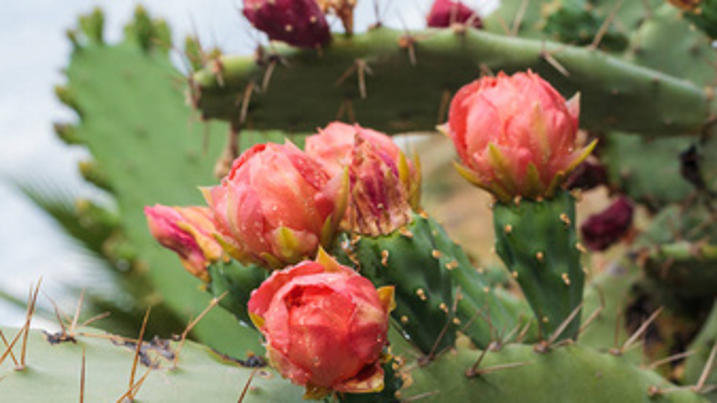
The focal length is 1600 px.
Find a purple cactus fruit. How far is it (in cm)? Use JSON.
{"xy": [607, 225], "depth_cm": 86.0}
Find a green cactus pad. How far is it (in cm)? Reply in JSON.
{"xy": [431, 79], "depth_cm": 70.3}
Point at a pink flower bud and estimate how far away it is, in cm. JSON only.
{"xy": [516, 136], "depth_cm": 55.7}
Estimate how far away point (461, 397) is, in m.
0.568
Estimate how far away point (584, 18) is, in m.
0.805
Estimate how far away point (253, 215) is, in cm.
52.7
